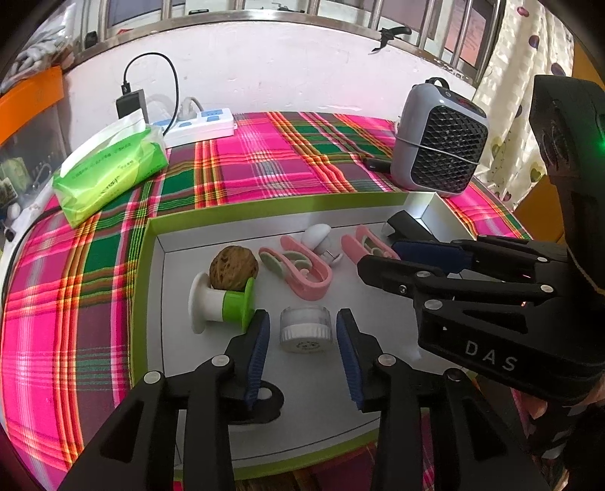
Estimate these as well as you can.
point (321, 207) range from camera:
17 centimeters.
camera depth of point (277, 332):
13 centimeters.
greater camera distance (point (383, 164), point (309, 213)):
Point (383, 164).
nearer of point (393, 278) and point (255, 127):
Point (393, 278).
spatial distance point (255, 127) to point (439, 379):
38 centimeters.
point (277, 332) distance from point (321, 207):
9 centimeters.
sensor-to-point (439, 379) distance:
7 centimeters.
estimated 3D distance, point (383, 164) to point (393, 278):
21 centimeters.
